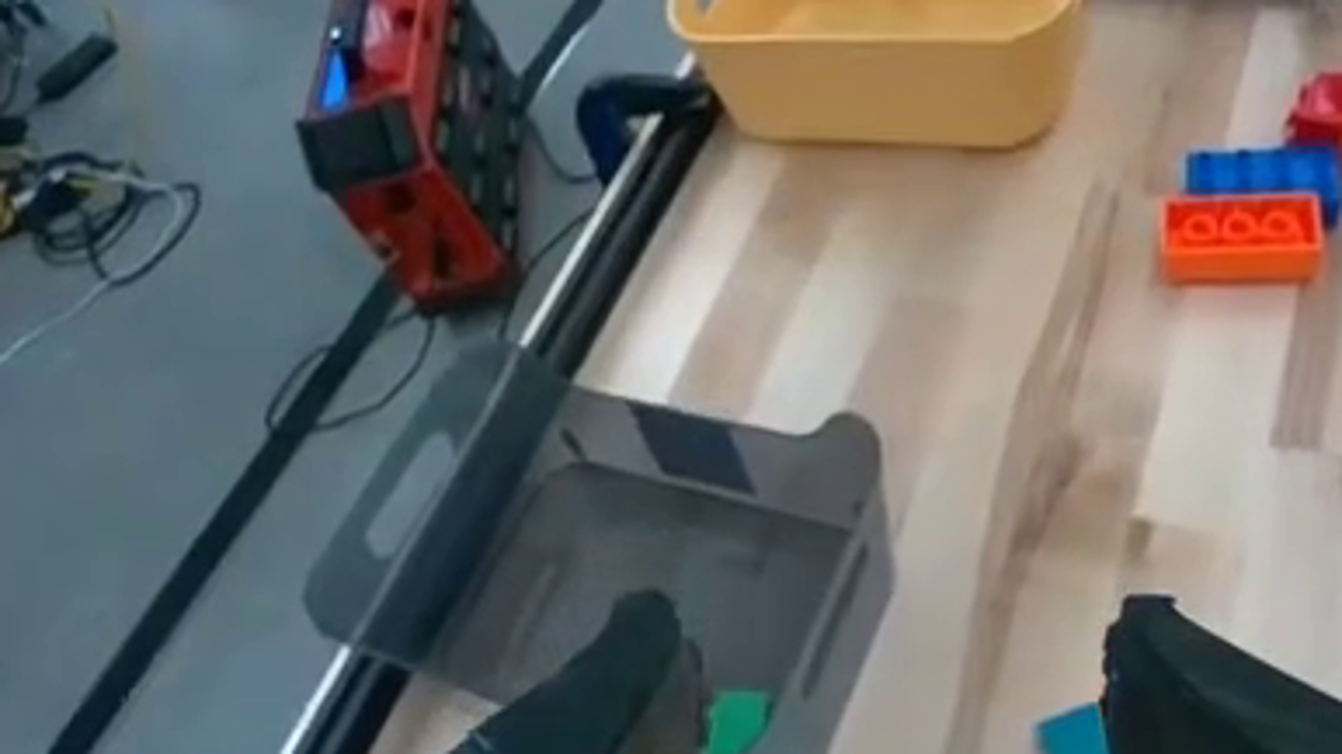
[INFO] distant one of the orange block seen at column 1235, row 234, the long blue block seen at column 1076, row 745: the orange block
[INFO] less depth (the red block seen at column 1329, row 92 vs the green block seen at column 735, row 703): the green block
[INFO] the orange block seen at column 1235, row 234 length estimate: 67 mm
